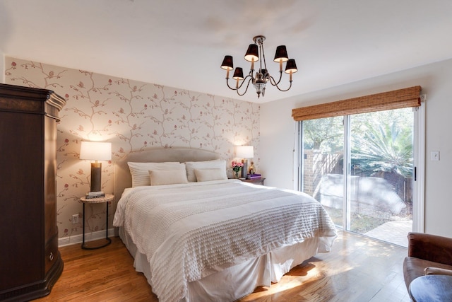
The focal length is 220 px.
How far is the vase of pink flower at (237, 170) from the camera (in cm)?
446.5
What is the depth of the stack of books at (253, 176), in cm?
453.5
